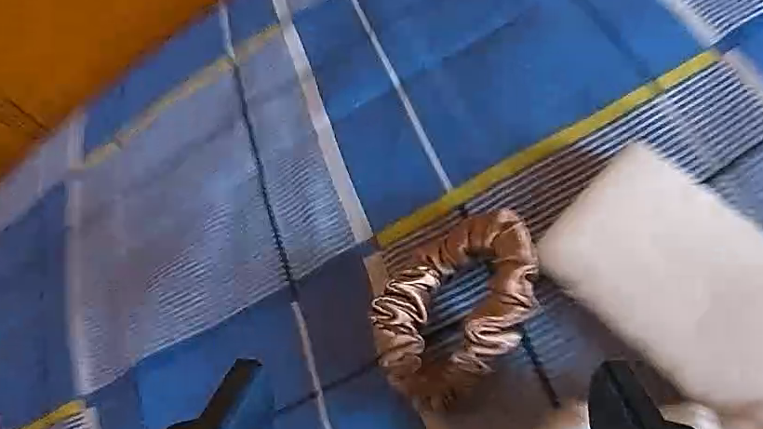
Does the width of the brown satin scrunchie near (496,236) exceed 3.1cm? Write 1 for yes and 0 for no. 1
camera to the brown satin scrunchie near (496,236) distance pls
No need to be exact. Roughly 0.19m.
